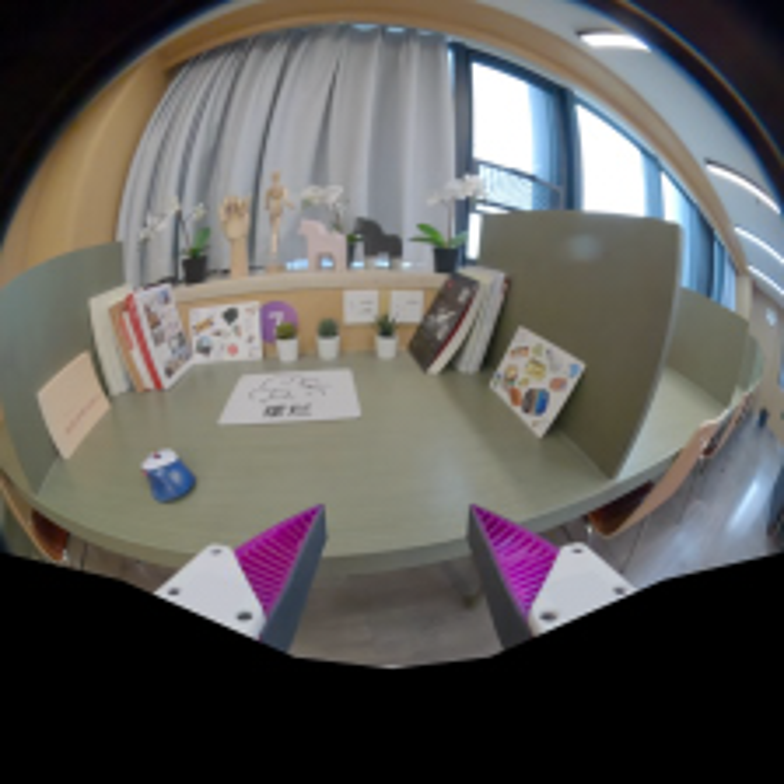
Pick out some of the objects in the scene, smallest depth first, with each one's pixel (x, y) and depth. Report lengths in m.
book: [533, 376], 0.539 m
book: [162, 344], 0.574 m
sticker-covered white board: [306, 393], 0.593 m
book: [491, 288], 0.627 m
white orchid plant: [467, 187], 0.629 m
wooden hand model: [232, 211], 0.639 m
book: [449, 316], 0.690 m
book: [218, 330], 0.710 m
small potted plant: [285, 334], 0.721 m
small potted plant: [327, 330], 0.736 m
wooden mannequin figure: [278, 201], 0.739 m
small potted plant: [386, 341], 0.754 m
pink horse figurine: [323, 243], 0.754 m
white orchid plant: [330, 197], 0.757 m

